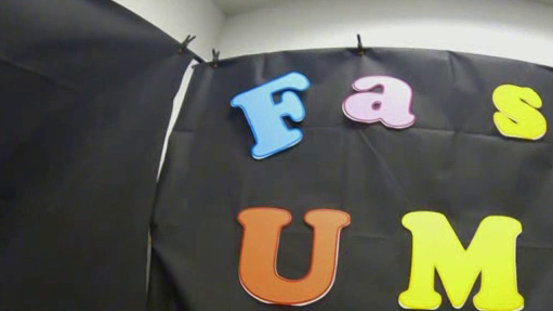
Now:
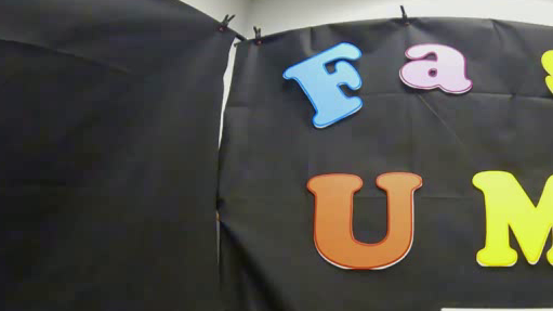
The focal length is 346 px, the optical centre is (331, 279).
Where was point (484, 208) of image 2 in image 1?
[411, 249]
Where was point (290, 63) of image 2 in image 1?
[240, 90]
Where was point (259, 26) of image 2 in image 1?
[219, 49]
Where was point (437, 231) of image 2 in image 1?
[360, 270]
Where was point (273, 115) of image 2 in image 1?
[215, 143]
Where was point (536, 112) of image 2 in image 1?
[478, 150]
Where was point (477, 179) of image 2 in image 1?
[407, 219]
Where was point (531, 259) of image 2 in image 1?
[456, 303]
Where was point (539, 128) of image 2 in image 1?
[480, 167]
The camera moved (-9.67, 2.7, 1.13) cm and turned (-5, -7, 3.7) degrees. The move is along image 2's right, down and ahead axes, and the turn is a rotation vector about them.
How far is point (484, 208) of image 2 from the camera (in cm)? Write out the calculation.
Same point in image 1: (411, 249)
Lens distortion: too large to triangulate
Estimated depth ≈ 82.9 cm
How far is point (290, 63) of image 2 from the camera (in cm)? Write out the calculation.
Same point in image 1: (240, 90)
Lens distortion: too large to triangulate
Estimated depth ≈ 92.9 cm
